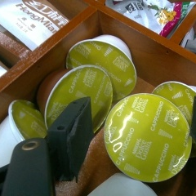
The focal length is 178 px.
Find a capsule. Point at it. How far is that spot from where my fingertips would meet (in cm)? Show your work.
Where the fingertips would meet: at (140, 109), depth: about 11.4 cm
Capsule: at (147, 136), depth: about 9.9 cm
Forward = object depth - fingertip depth = 9.9 - 11.4 = -1.5 cm
Right of the fingertips: about 0.3 cm
Down from the fingertips: about 1.4 cm
Straight-line distance = sqrt(forward^2 + right^2 + down^2) = sqrt((-1.5)^2 + 0.3^2 + 1.4^2) = 2.1 cm
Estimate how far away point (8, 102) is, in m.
0.100
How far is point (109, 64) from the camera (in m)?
0.123
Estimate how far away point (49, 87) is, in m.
0.104
